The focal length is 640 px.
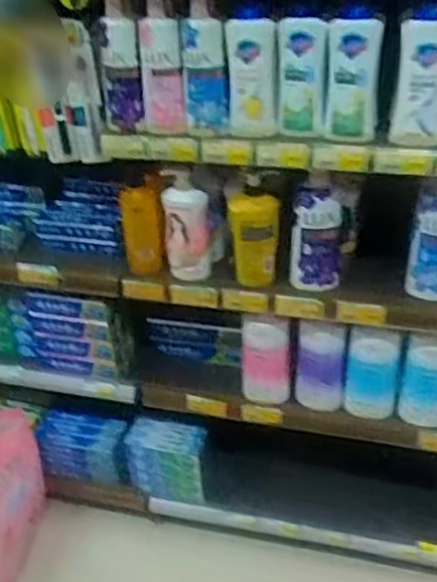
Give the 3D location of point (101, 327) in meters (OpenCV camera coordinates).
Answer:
(-0.266, 0.083, 1.448)

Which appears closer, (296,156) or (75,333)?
(296,156)

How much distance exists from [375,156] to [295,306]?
33.8cm

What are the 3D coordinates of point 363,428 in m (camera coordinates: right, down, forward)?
(0.312, 0.296, 1.364)

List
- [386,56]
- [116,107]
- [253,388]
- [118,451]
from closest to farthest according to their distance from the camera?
1. [386,56]
2. [116,107]
3. [253,388]
4. [118,451]

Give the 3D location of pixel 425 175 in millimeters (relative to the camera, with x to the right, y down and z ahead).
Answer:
(325, -182, 1013)

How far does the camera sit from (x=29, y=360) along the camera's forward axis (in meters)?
1.596

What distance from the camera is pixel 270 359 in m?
1.340

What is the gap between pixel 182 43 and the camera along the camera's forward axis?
1.040 meters

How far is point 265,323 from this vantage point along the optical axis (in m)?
1.275

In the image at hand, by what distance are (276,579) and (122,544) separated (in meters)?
0.405

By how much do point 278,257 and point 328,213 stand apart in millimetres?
133

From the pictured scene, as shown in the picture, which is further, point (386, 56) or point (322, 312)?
point (322, 312)

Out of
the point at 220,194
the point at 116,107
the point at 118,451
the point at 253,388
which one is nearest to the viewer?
the point at 116,107

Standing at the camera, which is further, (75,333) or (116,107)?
(75,333)

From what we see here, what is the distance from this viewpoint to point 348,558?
5.202 feet

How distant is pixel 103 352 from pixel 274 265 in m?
0.492

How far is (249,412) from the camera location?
4.703 ft

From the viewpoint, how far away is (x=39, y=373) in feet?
5.110

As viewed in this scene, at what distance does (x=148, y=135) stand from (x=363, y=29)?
0.398 meters

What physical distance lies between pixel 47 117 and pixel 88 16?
0.735 feet

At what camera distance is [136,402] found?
1.489m

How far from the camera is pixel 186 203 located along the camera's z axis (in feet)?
4.012
